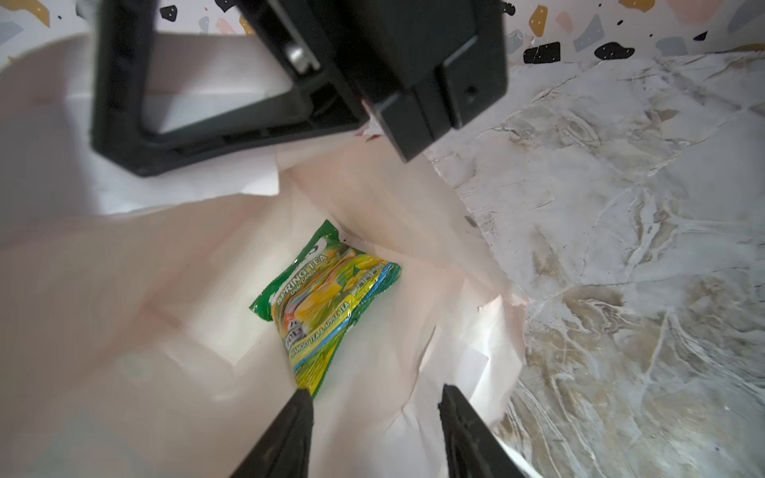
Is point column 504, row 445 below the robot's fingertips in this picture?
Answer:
Yes.
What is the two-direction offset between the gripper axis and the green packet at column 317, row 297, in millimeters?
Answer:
Move the gripper 53 millimeters to the left and 53 millimeters down.
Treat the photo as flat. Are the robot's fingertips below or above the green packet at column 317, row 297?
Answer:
The robot's fingertips appear below the green packet at column 317, row 297 in the photo.
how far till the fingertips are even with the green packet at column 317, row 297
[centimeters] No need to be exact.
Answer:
Still 13 centimeters.
